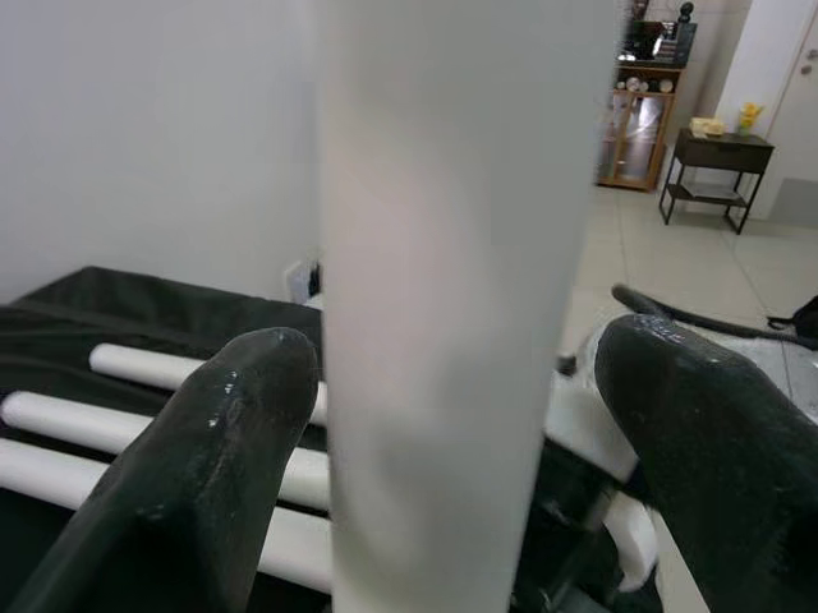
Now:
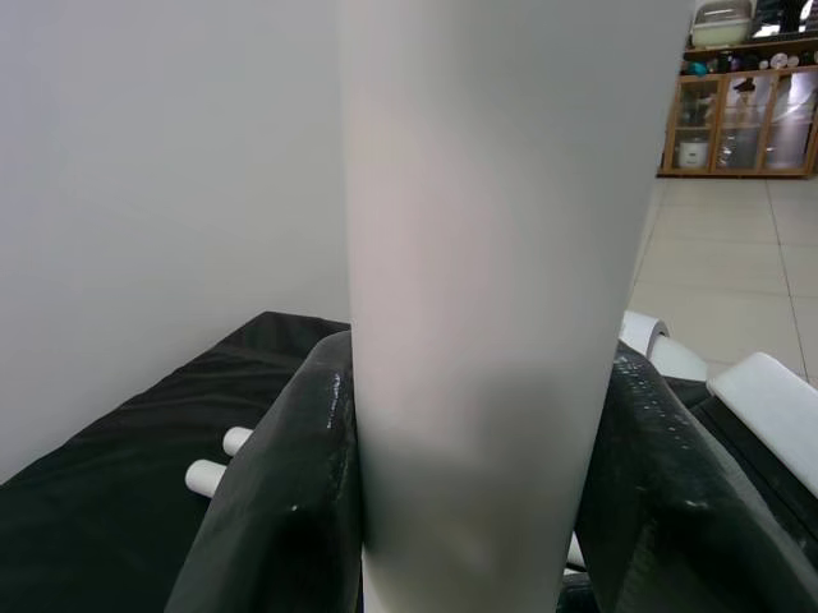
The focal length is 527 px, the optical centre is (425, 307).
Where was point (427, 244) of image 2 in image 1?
out of view
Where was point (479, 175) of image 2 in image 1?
out of view
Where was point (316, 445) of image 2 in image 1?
on the gripper
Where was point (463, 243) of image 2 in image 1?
out of view
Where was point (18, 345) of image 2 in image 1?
out of view
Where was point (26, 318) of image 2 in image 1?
out of view
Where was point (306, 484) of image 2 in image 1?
on the gripper
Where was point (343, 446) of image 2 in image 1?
on the gripper
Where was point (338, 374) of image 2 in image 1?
on the gripper
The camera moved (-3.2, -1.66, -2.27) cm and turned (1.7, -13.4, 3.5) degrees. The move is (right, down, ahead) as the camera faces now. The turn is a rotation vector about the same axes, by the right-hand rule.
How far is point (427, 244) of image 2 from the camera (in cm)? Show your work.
Same point in image 1: out of view, so can't triangulate
Depth: about 5.5 cm
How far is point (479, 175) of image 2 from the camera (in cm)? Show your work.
Same point in image 1: out of view, so can't triangulate
Depth: about 5.2 cm
